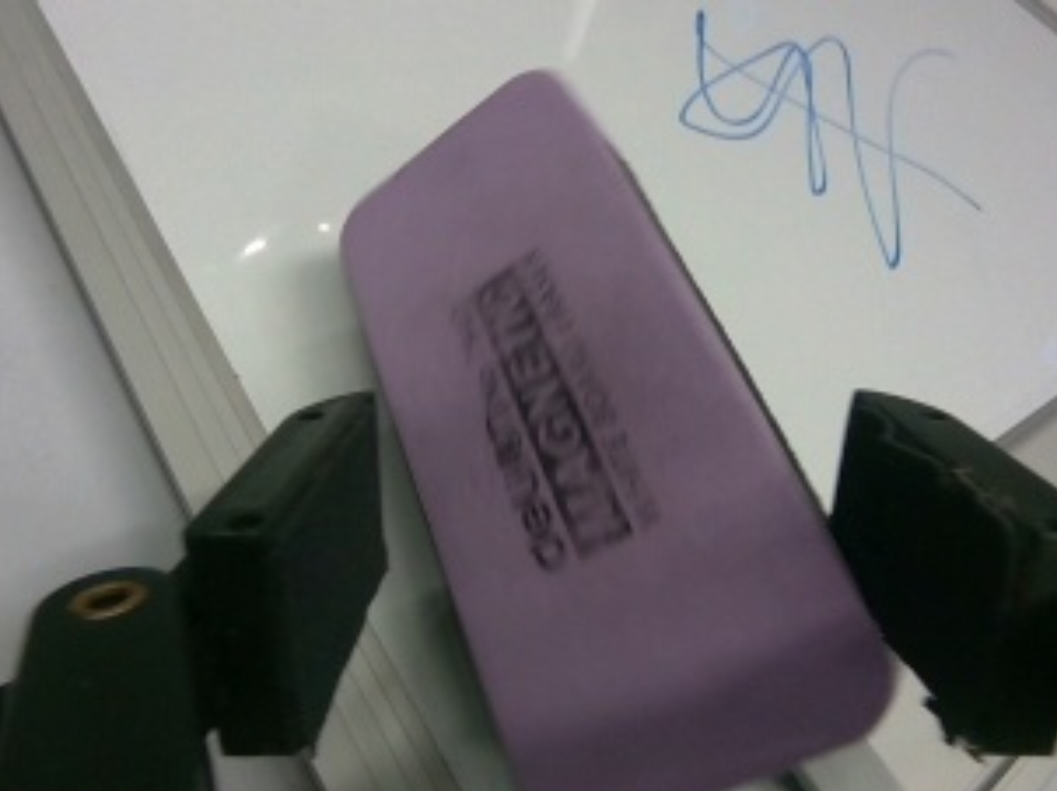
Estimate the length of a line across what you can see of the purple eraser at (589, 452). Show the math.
Actual size ≈ 4.8 cm
Edge pixels: (433, 525), (747, 380)
Size in pixels = √((747 - 433)² + (525 - 380)²) = 346 px
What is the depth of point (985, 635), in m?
0.069
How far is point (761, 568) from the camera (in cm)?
8.6
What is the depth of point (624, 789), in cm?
9.0
